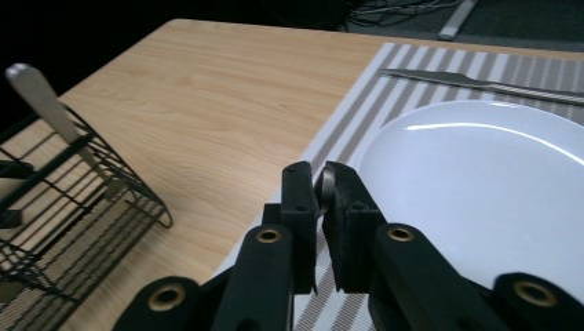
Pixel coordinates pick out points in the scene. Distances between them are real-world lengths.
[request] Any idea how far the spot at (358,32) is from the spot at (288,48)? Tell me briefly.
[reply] Roughly 1406 millimeters.
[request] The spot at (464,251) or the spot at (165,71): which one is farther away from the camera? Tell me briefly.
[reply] The spot at (165,71) sits farther back.
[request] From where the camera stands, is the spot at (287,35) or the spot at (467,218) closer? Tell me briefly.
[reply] I'd say the spot at (467,218).
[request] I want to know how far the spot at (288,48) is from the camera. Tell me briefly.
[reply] About 468 millimeters.
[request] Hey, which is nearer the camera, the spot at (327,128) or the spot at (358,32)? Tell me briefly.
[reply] the spot at (327,128)
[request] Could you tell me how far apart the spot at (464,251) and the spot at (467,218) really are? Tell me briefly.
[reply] About 29 millimeters.
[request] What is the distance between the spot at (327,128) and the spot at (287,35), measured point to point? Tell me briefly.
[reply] Estimated: 245 millimeters.
